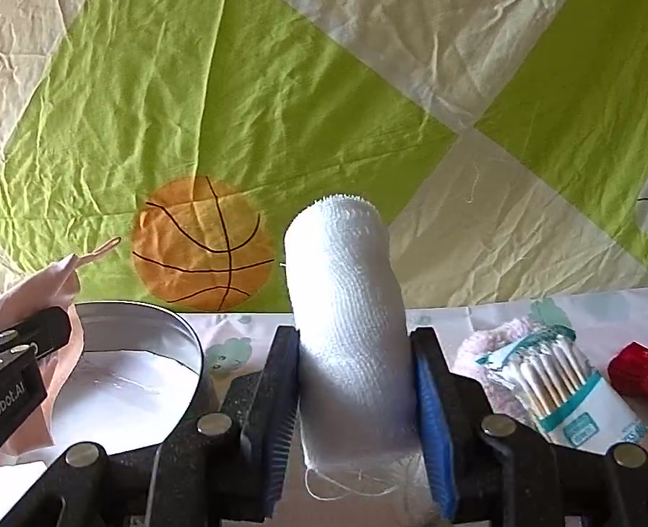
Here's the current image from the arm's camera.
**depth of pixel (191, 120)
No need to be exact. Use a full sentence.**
From the viewpoint of this photo, pixel (191, 120) is 0.36 m away.

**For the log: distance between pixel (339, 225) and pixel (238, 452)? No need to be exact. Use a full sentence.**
The actual distance between pixel (339, 225) and pixel (238, 452) is close to 0.07 m.

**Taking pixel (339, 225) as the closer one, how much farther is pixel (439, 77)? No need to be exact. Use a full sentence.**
Along the viewing axis, pixel (439, 77) lies beyond pixel (339, 225) by 0.20 m.

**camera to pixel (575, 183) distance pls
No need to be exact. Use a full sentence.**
The z-distance from the camera to pixel (575, 183) is 0.37 m.

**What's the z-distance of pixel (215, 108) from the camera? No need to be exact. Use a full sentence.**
Measured from the camera, pixel (215, 108) is 0.36 m away.

